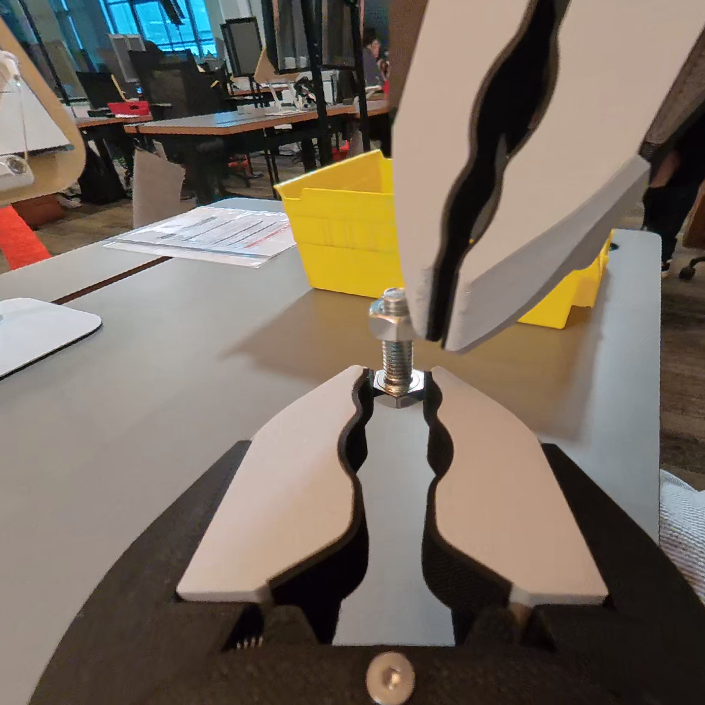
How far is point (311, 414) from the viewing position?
0.344 ft

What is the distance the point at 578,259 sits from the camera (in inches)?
3.60

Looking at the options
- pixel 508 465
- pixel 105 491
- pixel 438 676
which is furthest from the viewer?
pixel 105 491

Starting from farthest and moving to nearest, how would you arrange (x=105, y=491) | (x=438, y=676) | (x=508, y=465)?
(x=105, y=491) → (x=508, y=465) → (x=438, y=676)

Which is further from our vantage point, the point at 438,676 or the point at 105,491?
the point at 105,491

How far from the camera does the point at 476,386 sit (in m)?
0.290

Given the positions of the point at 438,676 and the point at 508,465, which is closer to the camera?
the point at 438,676

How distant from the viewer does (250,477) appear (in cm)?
8.5

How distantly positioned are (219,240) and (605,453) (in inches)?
23.15

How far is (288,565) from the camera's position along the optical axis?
0.214ft

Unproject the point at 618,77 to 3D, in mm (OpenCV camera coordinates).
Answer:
(51, -51, 79)

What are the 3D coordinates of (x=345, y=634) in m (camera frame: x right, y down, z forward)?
(-0.002, 0.119, 0.159)

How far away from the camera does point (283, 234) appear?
2.121ft

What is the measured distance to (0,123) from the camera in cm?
36.2

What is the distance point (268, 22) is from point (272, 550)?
118.2 cm

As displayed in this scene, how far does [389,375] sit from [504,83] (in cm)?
7.7

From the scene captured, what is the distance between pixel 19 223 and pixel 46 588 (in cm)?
306.4

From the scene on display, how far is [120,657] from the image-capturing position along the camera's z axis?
0.181 feet

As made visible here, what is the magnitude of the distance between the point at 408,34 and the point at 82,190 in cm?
533.2

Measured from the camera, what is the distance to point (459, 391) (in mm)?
109

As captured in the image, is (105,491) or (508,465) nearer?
(508,465)

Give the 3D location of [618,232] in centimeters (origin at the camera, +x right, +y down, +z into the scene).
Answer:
(35.6, -15.6, 52.8)

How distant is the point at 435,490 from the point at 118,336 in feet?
1.358
